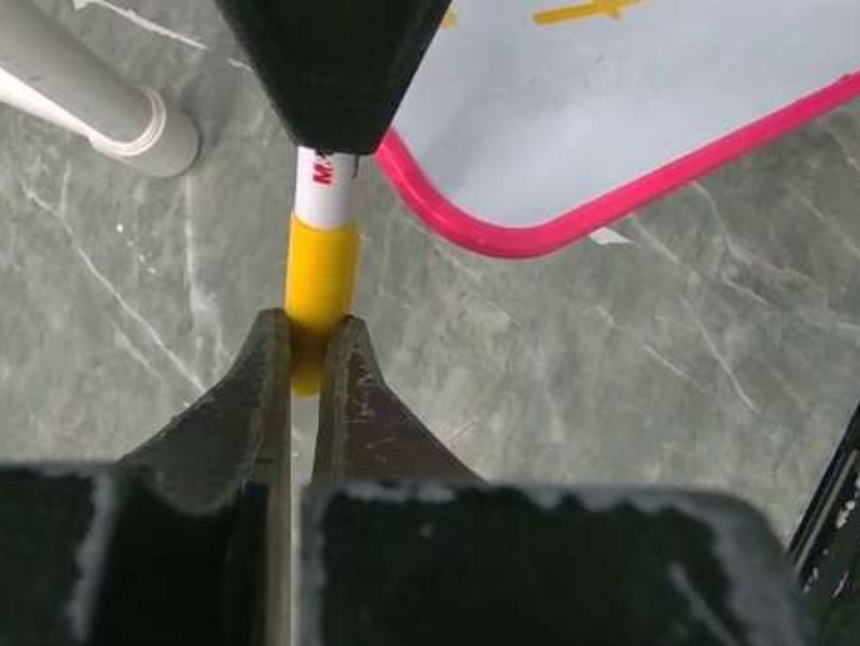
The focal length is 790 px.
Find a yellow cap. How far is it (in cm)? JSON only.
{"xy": [321, 251], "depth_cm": 13.4}
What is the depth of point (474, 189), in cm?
17.0
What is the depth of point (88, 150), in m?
0.410
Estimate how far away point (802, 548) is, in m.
0.294
